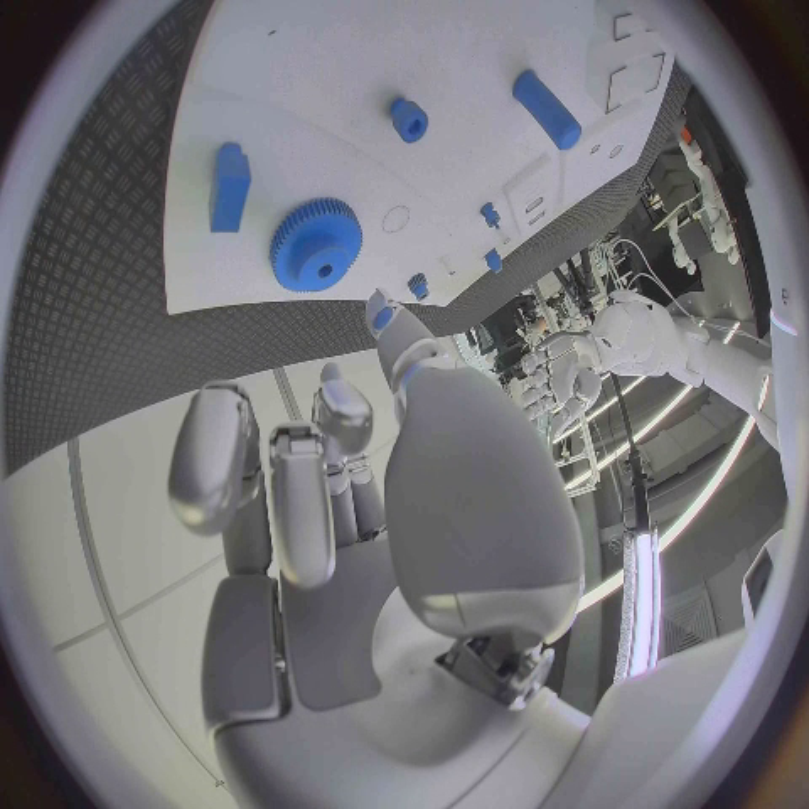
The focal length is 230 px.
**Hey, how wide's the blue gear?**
5.8cm

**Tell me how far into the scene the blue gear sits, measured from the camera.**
11.3cm

